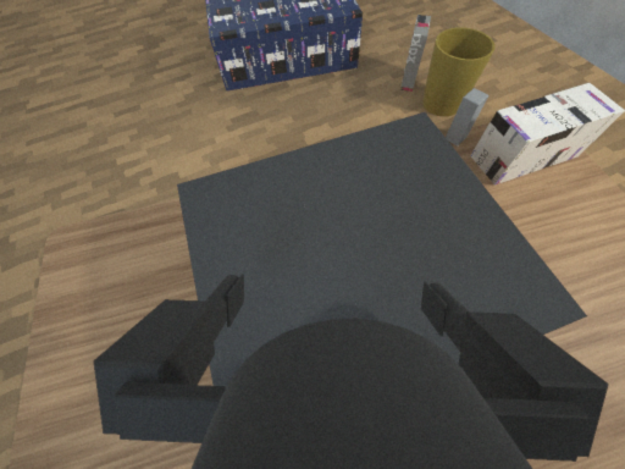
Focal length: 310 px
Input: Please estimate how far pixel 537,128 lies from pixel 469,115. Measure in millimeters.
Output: 64 millimetres
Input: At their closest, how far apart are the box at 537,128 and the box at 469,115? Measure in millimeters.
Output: 19 millimetres
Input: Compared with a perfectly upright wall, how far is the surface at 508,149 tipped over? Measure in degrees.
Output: 0°
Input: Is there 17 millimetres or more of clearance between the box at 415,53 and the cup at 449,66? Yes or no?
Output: No
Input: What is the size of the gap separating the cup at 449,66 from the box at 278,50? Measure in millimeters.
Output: 98 millimetres
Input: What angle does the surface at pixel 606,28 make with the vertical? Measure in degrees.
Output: 0°
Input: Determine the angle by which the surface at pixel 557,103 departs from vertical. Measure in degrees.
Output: 90°
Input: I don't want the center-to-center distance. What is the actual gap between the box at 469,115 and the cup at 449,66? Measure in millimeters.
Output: 20 millimetres
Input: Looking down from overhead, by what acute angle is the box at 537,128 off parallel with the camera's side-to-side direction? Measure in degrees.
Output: 20°
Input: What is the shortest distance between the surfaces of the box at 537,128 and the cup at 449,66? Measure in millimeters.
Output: 60 millimetres
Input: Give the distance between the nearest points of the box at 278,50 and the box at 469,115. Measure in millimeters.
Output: 166 millimetres
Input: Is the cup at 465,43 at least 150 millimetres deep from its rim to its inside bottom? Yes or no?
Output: No
